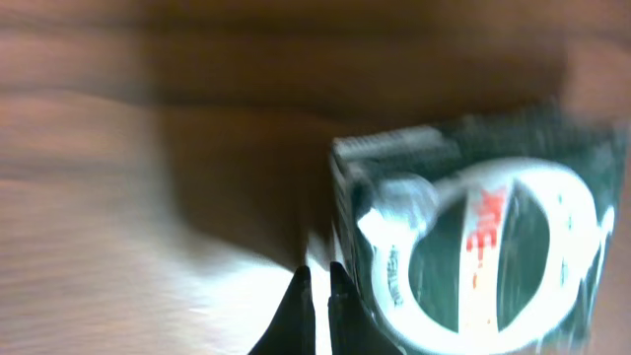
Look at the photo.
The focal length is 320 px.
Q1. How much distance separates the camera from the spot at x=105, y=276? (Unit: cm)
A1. approximately 9.8 centimeters

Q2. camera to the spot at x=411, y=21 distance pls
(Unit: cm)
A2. approximately 7.9 centimeters

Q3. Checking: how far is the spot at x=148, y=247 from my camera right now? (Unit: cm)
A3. approximately 9.5 centimeters

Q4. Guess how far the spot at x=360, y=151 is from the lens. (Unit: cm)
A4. approximately 8.7 centimeters

